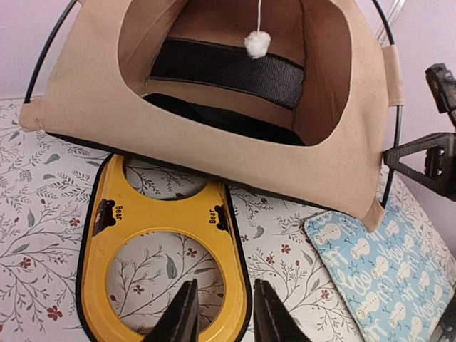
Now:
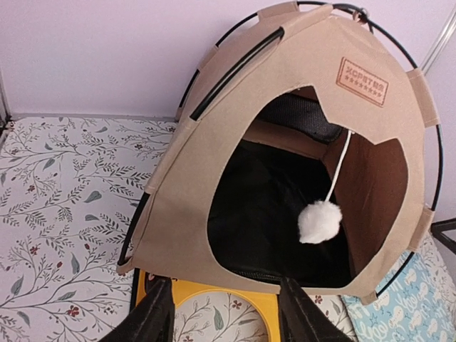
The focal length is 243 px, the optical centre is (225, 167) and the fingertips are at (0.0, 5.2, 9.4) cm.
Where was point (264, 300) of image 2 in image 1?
[219, 241]
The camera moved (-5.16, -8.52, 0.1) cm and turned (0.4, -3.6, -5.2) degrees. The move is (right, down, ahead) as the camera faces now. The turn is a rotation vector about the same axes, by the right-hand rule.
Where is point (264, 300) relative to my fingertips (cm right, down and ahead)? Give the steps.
Match in image 1: (219, 241)
Lens distortion: too large to triangulate
Estimated depth ≈ 28.0 cm
Right of the camera ≈ 5.0 cm
Down from the camera ≈ 17.1 cm
From the fingertips = (right, down, depth) - fingertips = (5.0, 17.1, 28.0) - (0.0, 5.2, 9.4) = (5.0, 11.9, 18.6) cm
Would closing now pinch that exact spot? no
